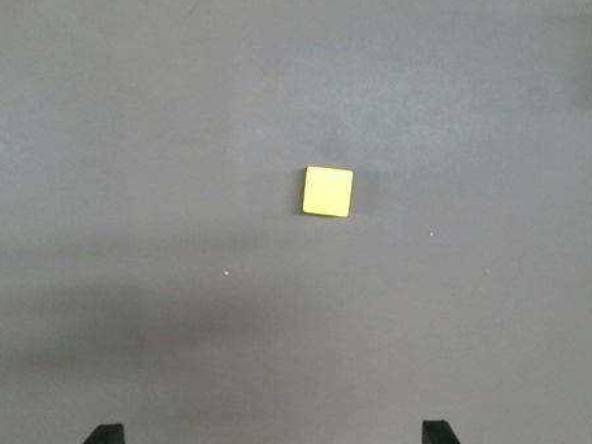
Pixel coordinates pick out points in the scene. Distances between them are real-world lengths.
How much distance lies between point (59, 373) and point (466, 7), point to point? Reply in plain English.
roughly 0.640 m
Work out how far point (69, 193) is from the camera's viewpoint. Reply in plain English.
Estimated at 0.591 m.
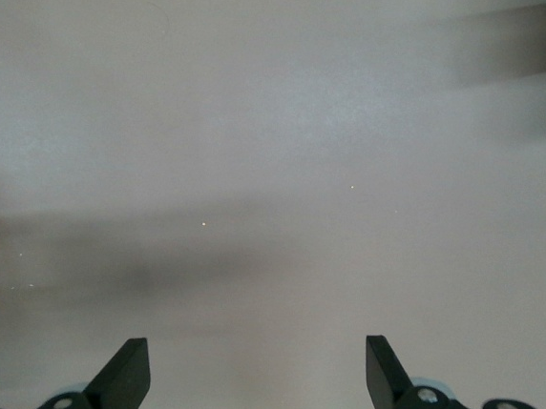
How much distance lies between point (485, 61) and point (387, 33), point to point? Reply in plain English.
roughly 0.155 m
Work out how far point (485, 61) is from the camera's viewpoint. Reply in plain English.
Estimated at 0.548 m.
